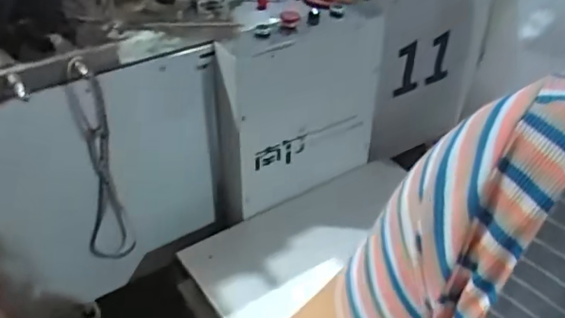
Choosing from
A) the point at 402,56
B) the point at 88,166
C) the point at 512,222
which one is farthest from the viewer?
the point at 402,56

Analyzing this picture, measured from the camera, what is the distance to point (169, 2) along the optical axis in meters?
1.040

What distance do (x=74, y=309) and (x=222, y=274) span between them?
0.327 m

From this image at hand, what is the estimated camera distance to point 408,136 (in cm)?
147.3

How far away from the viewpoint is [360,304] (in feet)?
1.036

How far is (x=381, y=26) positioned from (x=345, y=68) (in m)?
0.117

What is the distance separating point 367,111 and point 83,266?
0.688 metres

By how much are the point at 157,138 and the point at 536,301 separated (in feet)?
2.849

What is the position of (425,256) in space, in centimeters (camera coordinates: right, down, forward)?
(7.1, 4.8, 26.9)

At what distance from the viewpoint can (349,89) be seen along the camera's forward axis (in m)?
1.148

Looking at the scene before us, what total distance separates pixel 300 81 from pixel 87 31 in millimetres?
403

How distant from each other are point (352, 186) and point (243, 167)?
34.3cm

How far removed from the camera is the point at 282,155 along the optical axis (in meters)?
1.111

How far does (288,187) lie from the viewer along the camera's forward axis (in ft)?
3.844

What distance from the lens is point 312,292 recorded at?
1018 mm

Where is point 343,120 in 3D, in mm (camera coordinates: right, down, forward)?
(134, -83, 1184)

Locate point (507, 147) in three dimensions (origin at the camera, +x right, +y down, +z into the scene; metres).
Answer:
(0.102, -0.005, 0.244)

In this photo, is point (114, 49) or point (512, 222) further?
point (114, 49)

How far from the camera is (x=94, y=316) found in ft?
3.618

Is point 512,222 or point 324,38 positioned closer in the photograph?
point 512,222

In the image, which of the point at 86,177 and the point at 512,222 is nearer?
the point at 512,222

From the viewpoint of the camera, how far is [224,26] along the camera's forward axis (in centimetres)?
102.2

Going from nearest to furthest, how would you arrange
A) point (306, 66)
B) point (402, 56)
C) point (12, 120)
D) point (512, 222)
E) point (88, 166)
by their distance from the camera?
1. point (512, 222)
2. point (12, 120)
3. point (88, 166)
4. point (306, 66)
5. point (402, 56)
